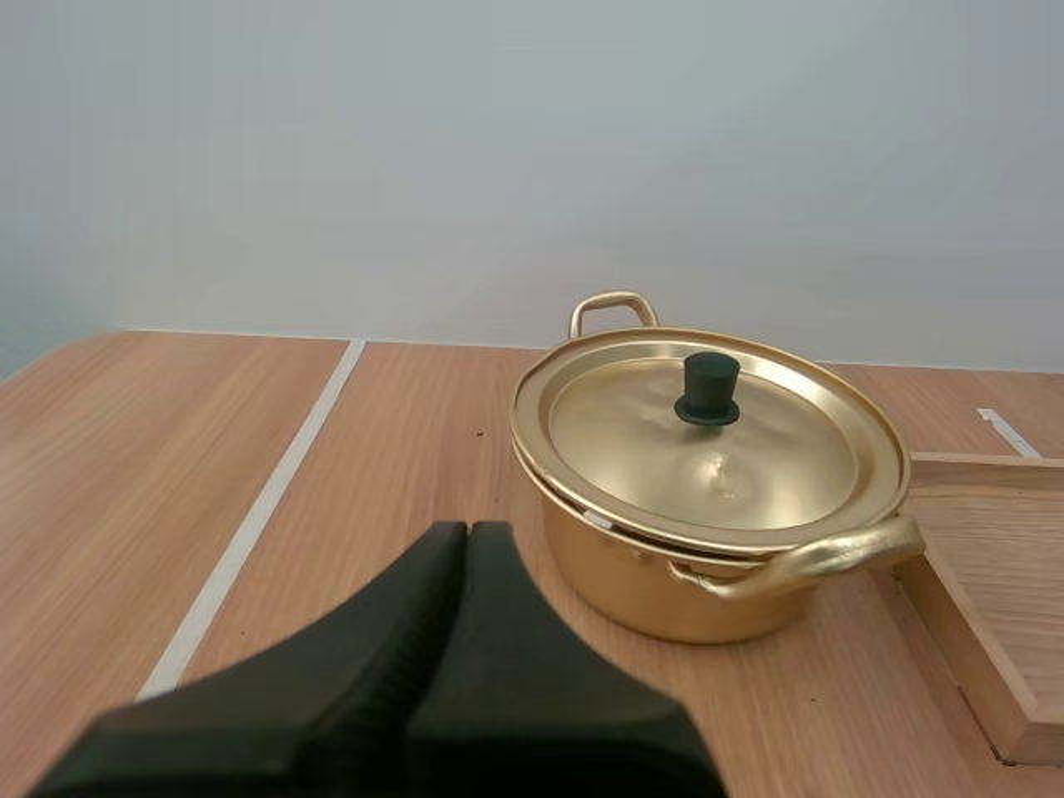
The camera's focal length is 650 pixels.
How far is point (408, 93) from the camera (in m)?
0.409
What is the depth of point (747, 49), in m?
0.389
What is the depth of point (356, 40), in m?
0.394
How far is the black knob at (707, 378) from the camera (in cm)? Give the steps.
Physical span ≈ 3.2 cm
Edges: (706, 426), (708, 351)
Span in pixels = sqrt((708 - 706)^2 + (426 - 351)^2) = 75 px
Depth = focal length * physical span / span in pixels = 650 * 3.2 / 75 = 27.7 cm
